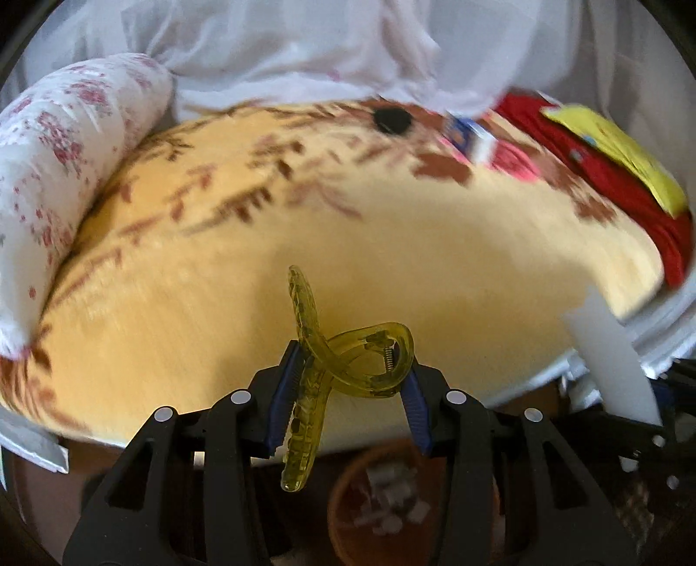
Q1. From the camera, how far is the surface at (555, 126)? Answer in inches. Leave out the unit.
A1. 16.5

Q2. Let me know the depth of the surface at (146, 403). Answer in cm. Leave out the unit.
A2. 11.0

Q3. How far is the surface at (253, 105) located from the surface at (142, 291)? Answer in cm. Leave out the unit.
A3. 52.3

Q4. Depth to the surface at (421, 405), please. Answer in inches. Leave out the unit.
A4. 3.0

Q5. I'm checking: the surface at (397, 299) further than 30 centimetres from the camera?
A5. no

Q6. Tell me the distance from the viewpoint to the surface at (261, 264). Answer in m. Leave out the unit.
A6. 0.176

